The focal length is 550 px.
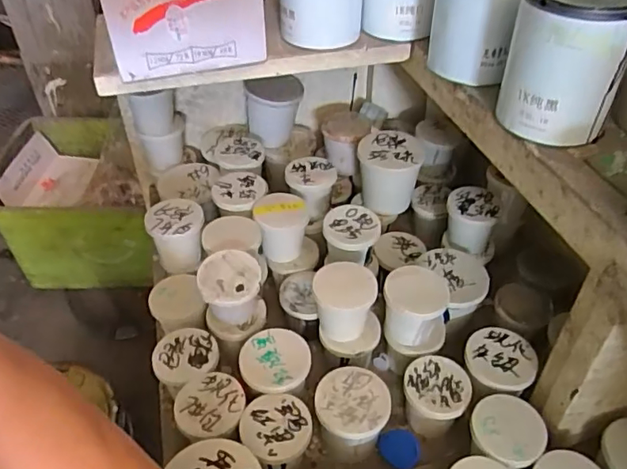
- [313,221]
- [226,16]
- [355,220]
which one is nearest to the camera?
[226,16]

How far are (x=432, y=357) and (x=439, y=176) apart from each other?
1.167ft

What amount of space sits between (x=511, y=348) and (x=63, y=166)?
1147 mm

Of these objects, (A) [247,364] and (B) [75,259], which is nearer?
(A) [247,364]

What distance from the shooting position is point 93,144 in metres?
1.390

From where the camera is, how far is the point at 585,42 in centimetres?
45.7

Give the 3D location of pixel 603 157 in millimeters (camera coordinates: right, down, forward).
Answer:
(277, -73, 513)

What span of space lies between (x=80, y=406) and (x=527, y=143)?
44.9 centimetres

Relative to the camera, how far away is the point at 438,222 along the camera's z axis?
817mm

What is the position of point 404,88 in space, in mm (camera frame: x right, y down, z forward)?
(156, -251, 924)

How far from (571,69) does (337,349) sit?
381 mm

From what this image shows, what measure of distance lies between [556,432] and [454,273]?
0.212 metres

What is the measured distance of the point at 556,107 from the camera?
502mm

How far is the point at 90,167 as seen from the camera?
1.366m

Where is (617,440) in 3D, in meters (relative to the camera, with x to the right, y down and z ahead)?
(0.307, 0.208, 0.553)

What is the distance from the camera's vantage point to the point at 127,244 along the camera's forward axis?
1233 mm

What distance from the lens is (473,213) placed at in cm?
71.3

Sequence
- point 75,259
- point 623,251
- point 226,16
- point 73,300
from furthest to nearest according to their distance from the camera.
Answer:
point 73,300 > point 75,259 > point 226,16 > point 623,251

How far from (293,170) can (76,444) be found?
0.484m

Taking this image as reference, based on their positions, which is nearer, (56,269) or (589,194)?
(589,194)

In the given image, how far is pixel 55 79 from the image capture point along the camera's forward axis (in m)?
1.280

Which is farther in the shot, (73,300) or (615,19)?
(73,300)

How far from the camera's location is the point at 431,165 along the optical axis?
2.864 ft
